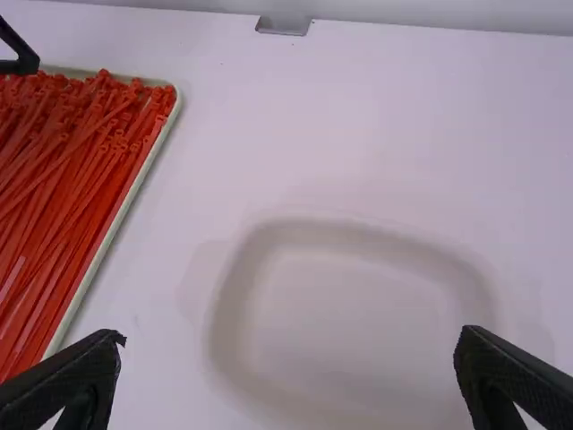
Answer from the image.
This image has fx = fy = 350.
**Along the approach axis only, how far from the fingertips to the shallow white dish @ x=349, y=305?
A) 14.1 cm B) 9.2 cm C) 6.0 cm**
A)

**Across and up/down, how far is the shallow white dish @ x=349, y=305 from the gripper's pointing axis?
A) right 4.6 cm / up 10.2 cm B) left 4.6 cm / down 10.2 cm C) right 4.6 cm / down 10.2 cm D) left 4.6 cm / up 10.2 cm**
C)

